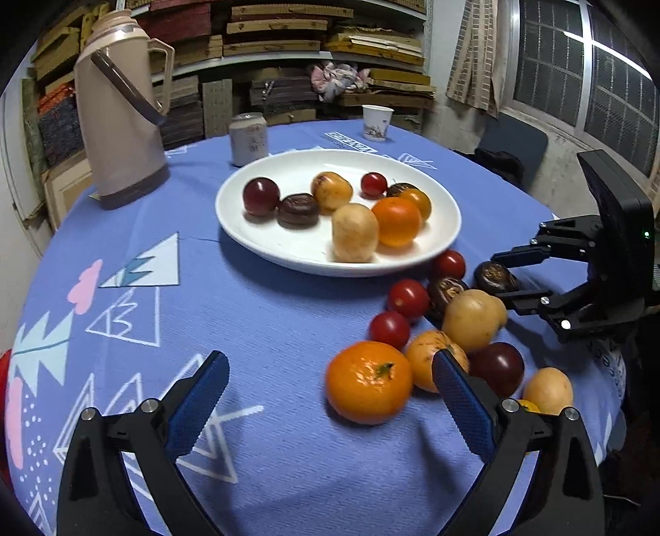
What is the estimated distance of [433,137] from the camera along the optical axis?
154.4 centimetres

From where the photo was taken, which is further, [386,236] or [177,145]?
[177,145]

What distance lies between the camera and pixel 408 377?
11.5 cm

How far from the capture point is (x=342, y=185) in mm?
243

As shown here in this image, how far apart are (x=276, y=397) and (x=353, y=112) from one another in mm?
1552

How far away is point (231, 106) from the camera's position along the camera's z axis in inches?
41.17

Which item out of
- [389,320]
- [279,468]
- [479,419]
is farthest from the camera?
[389,320]

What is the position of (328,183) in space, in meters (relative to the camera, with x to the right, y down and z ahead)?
(-0.002, -0.097, 0.238)

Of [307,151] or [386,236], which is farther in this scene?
[307,151]

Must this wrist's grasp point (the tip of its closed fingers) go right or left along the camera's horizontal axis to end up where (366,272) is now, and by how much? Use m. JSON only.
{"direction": "right", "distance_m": 0.024}

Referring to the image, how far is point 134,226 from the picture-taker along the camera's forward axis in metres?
0.262

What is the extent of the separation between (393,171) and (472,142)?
1.511m

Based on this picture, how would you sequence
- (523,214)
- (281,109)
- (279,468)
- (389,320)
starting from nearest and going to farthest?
(279,468)
(389,320)
(523,214)
(281,109)

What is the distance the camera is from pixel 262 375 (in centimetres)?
14.5

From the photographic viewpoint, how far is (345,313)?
7.17 inches

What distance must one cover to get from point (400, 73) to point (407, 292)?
1.714 meters

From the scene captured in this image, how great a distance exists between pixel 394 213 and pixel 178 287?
194 millimetres

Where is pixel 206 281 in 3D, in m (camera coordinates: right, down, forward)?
(-0.106, 0.000, 0.198)

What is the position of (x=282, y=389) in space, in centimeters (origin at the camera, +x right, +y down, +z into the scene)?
(-2.9, 6.5, 14.0)

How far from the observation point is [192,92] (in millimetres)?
874

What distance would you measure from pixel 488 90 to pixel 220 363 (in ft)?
5.299

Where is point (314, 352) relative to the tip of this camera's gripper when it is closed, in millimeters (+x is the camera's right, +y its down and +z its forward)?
(-10, 11, 28)

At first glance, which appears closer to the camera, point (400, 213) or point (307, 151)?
point (400, 213)

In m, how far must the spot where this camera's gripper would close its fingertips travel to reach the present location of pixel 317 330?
0.042

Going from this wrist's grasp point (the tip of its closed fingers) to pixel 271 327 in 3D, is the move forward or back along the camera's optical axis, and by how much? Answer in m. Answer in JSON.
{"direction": "forward", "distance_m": 0.041}

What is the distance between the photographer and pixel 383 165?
328 mm

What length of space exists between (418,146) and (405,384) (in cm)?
57.4
